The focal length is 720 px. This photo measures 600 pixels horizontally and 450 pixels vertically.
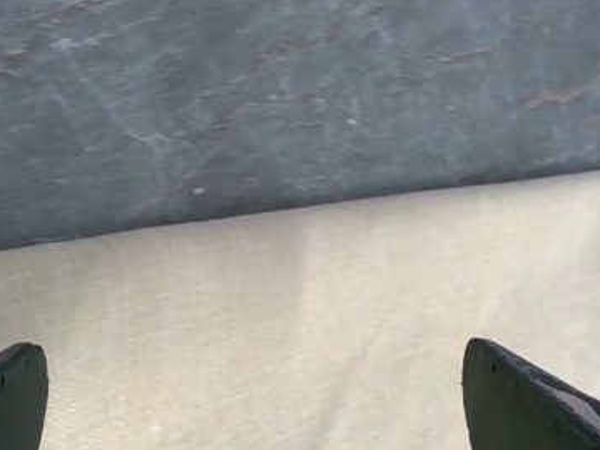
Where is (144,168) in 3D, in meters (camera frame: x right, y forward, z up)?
(-0.045, 0.209, 0.016)

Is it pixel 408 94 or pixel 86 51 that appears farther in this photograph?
pixel 408 94

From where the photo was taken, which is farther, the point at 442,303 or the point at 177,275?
the point at 442,303

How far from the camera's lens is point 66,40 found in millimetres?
193

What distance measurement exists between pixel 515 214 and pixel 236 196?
0.513 feet

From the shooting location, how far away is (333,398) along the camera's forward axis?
259 mm

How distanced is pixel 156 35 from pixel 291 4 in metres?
0.06

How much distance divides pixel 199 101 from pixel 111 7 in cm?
3.7

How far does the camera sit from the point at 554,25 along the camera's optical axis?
352 millimetres

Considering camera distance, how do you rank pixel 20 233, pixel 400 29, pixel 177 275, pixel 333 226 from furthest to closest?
pixel 400 29
pixel 333 226
pixel 177 275
pixel 20 233

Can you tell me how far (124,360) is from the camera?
20.4cm

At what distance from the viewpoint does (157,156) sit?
0.695ft

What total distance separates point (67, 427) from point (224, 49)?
0.12 m

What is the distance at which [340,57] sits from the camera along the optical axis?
10.24 inches

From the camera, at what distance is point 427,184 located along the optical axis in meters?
0.29

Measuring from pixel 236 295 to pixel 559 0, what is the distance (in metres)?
0.23

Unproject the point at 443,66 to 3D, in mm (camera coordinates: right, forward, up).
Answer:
(57, 298, 63)

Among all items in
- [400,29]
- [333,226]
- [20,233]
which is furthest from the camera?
[400,29]

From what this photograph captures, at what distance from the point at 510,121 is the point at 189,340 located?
0.19 m

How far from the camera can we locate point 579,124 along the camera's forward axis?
0.37 meters

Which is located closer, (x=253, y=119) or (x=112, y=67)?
(x=112, y=67)

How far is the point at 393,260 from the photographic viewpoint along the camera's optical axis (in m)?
0.28

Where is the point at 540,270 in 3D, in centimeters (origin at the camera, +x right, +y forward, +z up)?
(11.4, 34.8, -2.2)
